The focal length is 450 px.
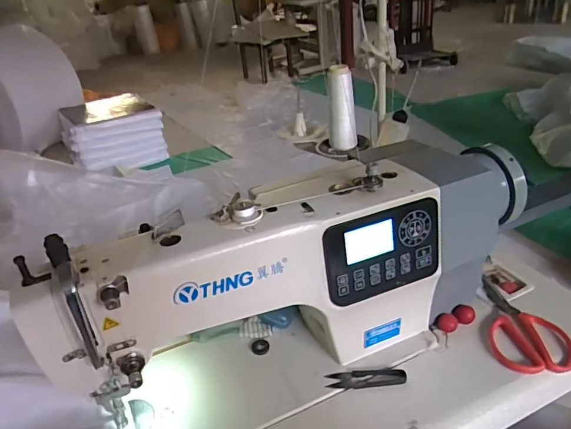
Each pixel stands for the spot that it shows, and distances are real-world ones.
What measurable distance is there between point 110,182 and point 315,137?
0.701 m

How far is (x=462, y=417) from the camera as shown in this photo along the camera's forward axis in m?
0.520

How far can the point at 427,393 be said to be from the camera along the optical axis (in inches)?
21.41

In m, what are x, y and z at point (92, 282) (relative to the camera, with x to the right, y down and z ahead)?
(-0.178, 0.063, 0.417)

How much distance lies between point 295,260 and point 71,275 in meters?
0.219

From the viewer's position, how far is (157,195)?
148.9 centimetres

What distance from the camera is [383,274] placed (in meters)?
0.534

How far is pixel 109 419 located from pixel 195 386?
0.107m

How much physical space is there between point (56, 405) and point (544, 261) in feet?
6.099

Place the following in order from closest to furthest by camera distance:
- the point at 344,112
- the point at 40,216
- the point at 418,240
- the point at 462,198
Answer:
the point at 418,240, the point at 462,198, the point at 344,112, the point at 40,216

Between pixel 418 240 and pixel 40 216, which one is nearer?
pixel 418 240

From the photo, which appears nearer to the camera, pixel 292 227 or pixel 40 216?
pixel 292 227

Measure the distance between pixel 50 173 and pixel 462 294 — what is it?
1.235m

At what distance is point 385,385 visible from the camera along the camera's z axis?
0.562 metres

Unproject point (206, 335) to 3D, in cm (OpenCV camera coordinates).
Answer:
(-11.5, 17.6, 65.8)

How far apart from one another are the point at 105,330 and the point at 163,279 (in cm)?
7.4

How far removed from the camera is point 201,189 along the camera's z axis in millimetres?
1890

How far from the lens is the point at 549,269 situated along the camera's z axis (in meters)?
1.797

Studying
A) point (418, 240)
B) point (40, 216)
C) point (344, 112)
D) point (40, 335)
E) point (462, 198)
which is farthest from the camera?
point (40, 216)

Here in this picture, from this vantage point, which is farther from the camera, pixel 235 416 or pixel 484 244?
pixel 484 244

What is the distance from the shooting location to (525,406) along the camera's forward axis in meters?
0.532

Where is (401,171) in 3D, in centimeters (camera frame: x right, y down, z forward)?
(14.7, -5.5, 57.1)

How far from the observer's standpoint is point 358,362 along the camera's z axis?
0.596m
